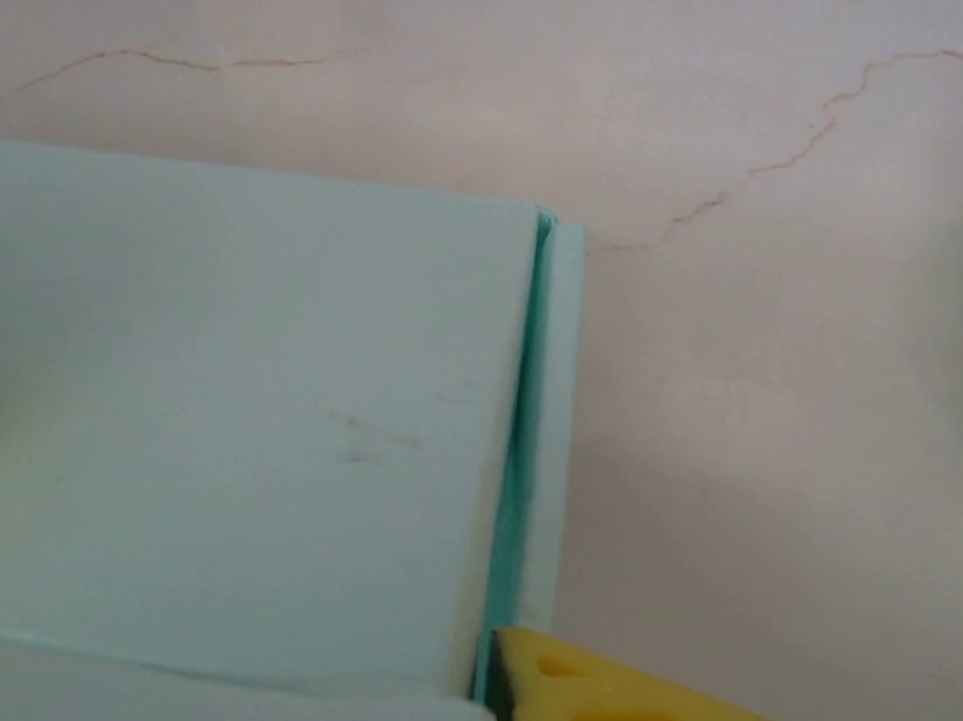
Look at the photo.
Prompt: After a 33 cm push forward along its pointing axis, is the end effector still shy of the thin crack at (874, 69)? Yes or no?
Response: no

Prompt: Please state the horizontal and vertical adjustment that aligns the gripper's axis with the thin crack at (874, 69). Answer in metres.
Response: right: 0.124 m, then up: 0.074 m

